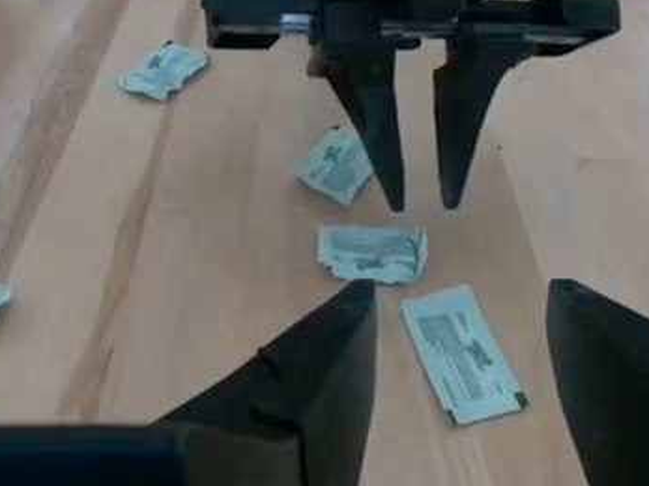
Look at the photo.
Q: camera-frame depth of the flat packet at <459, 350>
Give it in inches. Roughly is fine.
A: Roughly 10 inches from the viewpoint.
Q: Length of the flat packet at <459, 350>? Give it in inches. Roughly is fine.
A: Looks like 2 inches.
